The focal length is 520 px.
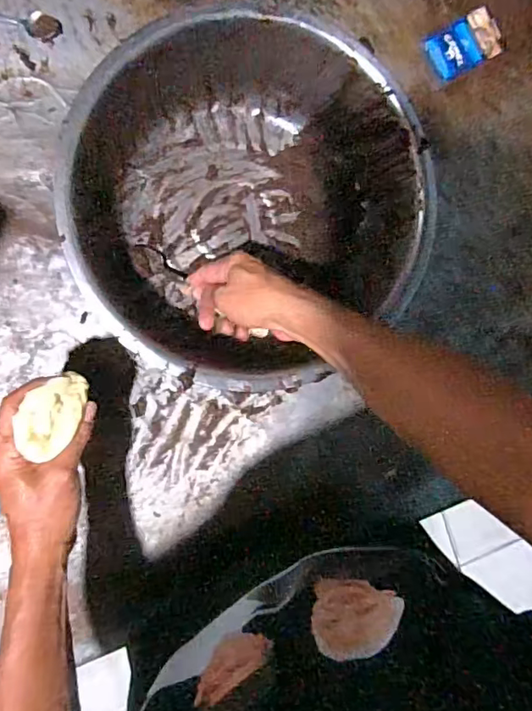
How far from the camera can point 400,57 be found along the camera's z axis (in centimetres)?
61.6

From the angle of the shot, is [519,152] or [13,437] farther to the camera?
[519,152]

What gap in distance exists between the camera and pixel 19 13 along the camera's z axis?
1.723ft

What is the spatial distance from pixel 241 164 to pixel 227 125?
1.77 inches

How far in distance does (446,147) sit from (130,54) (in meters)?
0.390

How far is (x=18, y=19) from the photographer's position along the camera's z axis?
1.714ft

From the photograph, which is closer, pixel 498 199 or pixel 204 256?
pixel 204 256

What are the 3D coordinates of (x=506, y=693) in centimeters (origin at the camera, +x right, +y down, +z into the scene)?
(15.3, 21.6, 35.8)

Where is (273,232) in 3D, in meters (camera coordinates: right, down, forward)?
(0.008, -0.144, 0.605)

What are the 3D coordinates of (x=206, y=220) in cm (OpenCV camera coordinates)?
(-6.9, -15.4, 58.7)

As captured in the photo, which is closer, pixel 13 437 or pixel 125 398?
pixel 13 437

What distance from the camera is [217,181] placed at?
23.09 inches

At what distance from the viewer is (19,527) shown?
411 millimetres

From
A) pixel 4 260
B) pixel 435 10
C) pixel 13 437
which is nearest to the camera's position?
pixel 13 437

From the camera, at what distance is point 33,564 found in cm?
40.7

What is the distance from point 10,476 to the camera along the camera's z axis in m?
0.413

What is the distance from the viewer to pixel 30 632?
394 millimetres

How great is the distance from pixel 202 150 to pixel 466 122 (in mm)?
325

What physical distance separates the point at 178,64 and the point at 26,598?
1.714ft

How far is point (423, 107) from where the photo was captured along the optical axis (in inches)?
24.63

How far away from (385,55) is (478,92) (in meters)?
0.124

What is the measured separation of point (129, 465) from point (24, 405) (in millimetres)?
195

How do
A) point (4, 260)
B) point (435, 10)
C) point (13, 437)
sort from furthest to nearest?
point (435, 10)
point (4, 260)
point (13, 437)
